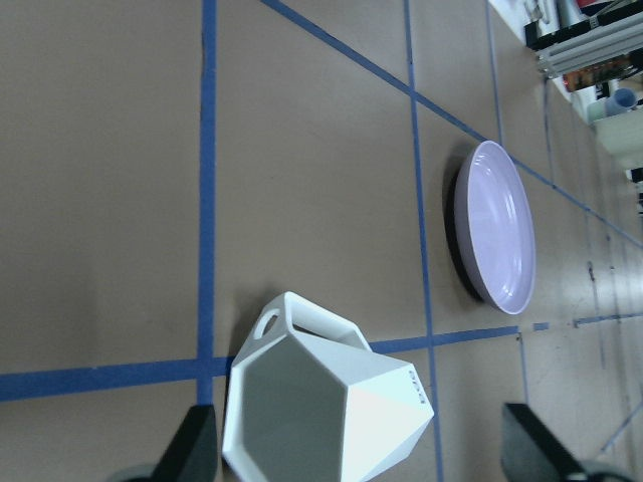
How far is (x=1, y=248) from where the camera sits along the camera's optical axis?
17.9 cm

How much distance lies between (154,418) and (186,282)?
66 millimetres

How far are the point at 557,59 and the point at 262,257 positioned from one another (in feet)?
2.53

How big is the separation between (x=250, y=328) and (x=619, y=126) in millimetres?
1578

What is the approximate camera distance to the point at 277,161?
0.986ft

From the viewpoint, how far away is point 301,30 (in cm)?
33.8

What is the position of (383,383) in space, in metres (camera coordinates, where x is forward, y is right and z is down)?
(0.240, 0.030, 0.074)

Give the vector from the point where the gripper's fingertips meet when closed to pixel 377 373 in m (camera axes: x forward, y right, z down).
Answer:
(0.083, 0.015, 0.011)

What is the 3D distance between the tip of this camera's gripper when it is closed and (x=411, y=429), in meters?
0.11

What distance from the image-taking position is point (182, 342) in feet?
0.76

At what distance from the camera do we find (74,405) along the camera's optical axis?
0.19m

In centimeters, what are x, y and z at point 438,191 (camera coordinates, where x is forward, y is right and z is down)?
(47.1, 11.4, -5.0)

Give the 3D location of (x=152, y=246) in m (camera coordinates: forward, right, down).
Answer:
(0.227, -0.085, 0.003)

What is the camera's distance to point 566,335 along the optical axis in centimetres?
76.1

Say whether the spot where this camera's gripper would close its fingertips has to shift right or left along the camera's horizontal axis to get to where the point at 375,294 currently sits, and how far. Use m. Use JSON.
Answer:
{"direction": "right", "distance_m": 0.027}

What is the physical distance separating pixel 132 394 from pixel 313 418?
0.08 m

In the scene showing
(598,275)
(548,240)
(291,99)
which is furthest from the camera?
(598,275)

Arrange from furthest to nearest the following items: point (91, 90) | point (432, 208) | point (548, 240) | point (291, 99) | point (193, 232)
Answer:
1. point (548, 240)
2. point (432, 208)
3. point (291, 99)
4. point (193, 232)
5. point (91, 90)

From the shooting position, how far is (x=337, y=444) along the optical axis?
0.21 meters

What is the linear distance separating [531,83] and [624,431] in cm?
79.0

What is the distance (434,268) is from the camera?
0.44 meters

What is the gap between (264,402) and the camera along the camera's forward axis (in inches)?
9.43

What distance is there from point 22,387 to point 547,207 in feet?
2.55

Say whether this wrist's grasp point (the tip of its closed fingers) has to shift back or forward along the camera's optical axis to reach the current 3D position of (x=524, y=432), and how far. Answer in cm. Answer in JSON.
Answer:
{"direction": "back", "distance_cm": 3.3}

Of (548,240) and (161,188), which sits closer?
(161,188)

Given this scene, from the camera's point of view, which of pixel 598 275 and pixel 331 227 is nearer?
pixel 331 227

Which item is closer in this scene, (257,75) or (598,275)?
(257,75)
